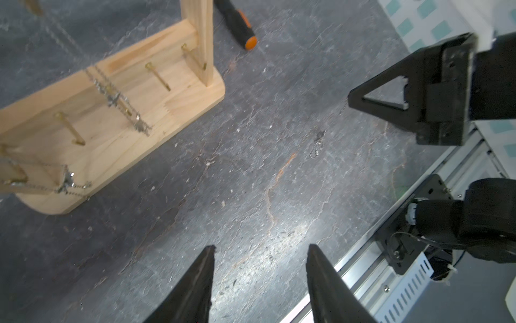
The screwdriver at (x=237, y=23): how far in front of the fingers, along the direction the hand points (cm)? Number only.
28
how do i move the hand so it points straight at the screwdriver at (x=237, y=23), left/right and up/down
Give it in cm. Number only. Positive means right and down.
(-4, -14)
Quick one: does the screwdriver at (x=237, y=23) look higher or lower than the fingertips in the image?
higher
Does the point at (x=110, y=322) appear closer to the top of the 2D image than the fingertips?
no
